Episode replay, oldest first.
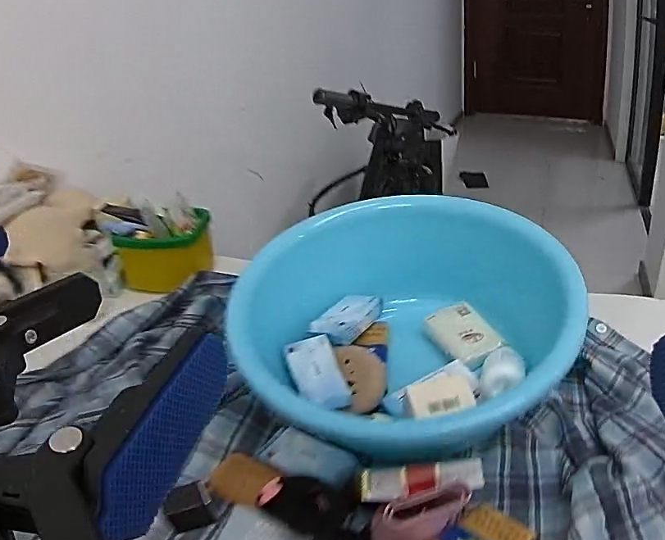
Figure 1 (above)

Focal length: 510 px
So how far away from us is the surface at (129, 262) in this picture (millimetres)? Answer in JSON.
{"answer_mm": 607}
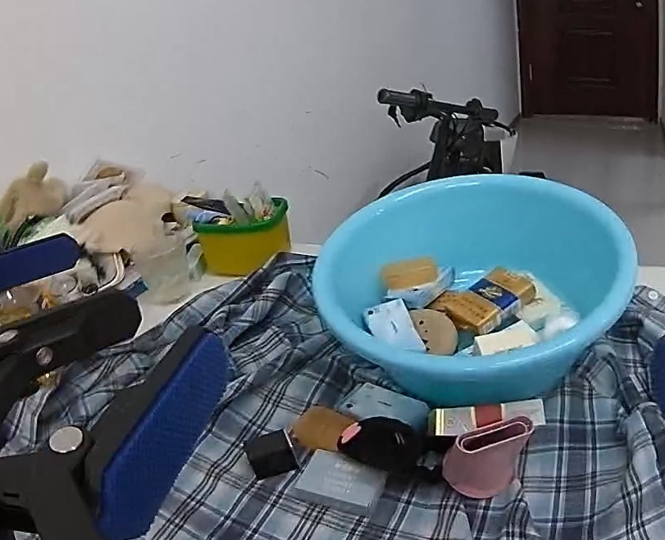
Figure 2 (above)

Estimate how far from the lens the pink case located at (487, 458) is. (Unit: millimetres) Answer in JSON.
{"answer_mm": 310}
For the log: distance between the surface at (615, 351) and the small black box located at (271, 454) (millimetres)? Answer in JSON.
{"answer_mm": 317}
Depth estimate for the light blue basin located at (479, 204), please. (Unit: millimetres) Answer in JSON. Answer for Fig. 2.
{"answer_mm": 530}
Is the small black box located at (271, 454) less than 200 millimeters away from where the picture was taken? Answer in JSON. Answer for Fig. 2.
{"answer": false}
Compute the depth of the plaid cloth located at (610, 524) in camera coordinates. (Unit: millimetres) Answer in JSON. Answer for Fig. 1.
{"answer_mm": 278}
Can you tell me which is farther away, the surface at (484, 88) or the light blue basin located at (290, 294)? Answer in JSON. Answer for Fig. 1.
{"answer": "surface at (484, 88)"}
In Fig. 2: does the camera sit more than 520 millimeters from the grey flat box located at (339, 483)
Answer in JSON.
{"answer": false}
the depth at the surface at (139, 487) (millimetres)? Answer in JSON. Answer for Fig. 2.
{"answer_mm": 77}
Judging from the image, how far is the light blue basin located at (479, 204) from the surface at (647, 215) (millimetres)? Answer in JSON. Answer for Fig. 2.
{"answer_mm": 2026}
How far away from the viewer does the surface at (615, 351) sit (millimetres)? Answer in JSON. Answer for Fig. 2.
{"answer_mm": 414}
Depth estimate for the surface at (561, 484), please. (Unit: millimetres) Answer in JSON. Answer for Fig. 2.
{"answer_mm": 319}
